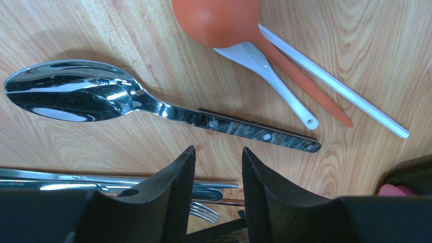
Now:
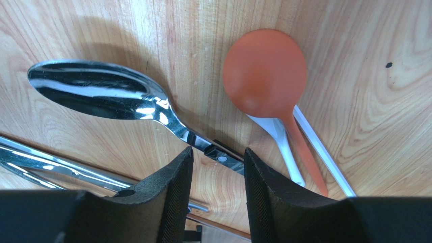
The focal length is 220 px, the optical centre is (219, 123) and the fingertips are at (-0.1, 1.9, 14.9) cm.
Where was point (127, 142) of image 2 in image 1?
[131, 136]
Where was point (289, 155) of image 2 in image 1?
[286, 90]
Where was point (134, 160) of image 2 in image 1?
[145, 153]
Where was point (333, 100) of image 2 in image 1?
[299, 7]
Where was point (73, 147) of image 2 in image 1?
[87, 160]
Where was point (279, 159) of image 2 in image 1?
[279, 101]
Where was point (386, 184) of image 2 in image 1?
[409, 87]
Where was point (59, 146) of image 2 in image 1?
[75, 163]
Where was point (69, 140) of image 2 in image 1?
[81, 154]
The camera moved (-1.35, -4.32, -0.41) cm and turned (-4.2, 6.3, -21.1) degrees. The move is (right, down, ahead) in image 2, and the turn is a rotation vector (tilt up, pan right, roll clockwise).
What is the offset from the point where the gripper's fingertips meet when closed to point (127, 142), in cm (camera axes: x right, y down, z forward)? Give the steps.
Same point in image 1: (131, 136)
Lens distortion: small
Corrected for the turn = (131, 136) rotated by (4.2, -6.3, 21.1) degrees = (106, 82)
Parallax in y = 82 - 142 = -60 px
Pixels from centre = 82 - 123 = -41 px
Depth = (focal length × move down - pixels from centre × move ahead) / parallax = (220 × (-4.32) - (-41) × (-0.41)) / (-60) = (-950.4 - 16.81) / (-60) = -967.21 / (-60) = 16.1 cm
Right of the camera = (x - centre x) × depth / focal length = (127 - 219) × 16.1 / 220 = -6.7 cm
Down from the camera = (y - centre y) × depth / focal length = (142 - 123) × 16.1 / 220 = 1.4 cm
Offset = (right, down, depth) - fingertips = (-6.7, 1.4, 16.1) - (-0.1, 1.9, 14.9) = (-6.6, -0.5, 1.2) cm
If I closed now, would that point be between the fingertips? no
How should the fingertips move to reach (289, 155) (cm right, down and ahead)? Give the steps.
Same point in image 1: (286, 90)
Lens distortion: small
Corrected for the turn = (286, 90) rotated by (4.2, -6.3, 21.1) degrees = (271, 97)
Parallax in y = 97 - 155 = -58 px
Pixels from centre = 97 - 123 = -26 px
Depth = (focal length × move down - pixels from centre × move ahead) / parallax = (220 × (-4.32) - (-26) × (-0.41)) / (-58) = (-950.4 - 10.66) / (-58) = -961.06 / (-58) = 16.6 cm
Right of the camera = (x - centre x) × depth / focal length = (289 - 219) × 16.6 / 220 = 5.3 cm
Down from the camera = (y - centre y) × depth / focal length = (155 - 123) × 16.6 / 220 = 2.4 cm
Offset = (right, down, depth) - fingertips = (5.3, 2.4, 16.6) - (-0.1, 1.9, 14.9) = (5.4, 0.5, 1.7) cm
If I closed now, would that point be between the fingertips? no
